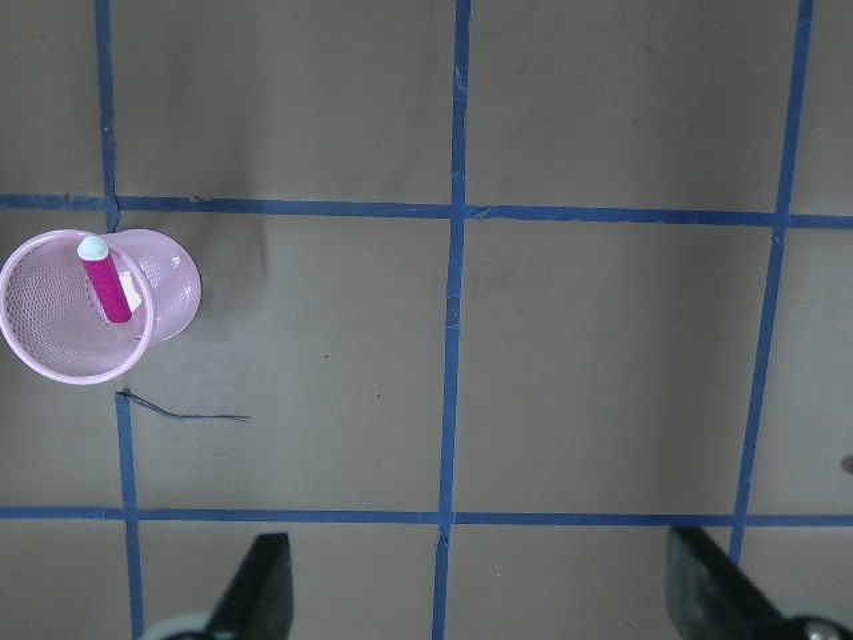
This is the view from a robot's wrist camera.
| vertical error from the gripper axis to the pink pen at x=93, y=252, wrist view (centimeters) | up: 7.9 |
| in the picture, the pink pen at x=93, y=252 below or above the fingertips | above |
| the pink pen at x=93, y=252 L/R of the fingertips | left |
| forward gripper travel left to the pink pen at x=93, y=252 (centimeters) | 18.1 |
